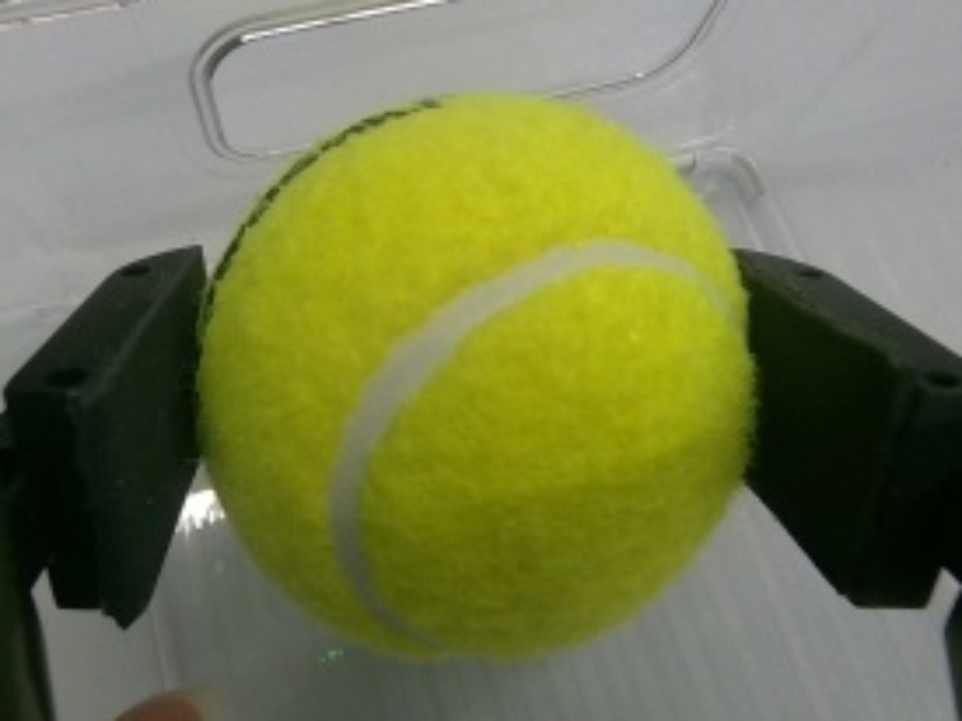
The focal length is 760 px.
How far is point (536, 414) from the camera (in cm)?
7.5
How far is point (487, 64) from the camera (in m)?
0.178
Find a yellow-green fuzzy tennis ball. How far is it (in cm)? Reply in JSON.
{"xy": [477, 365], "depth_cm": 7.4}
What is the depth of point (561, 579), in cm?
8.1
